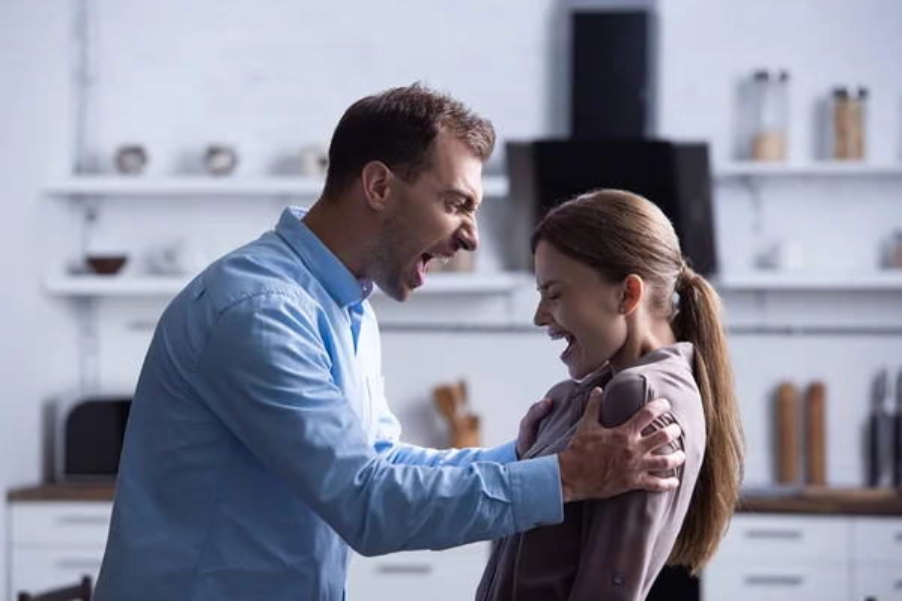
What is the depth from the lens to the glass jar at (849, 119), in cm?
930.2
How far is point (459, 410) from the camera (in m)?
9.559
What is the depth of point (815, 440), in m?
9.347
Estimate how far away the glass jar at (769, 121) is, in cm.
940.8
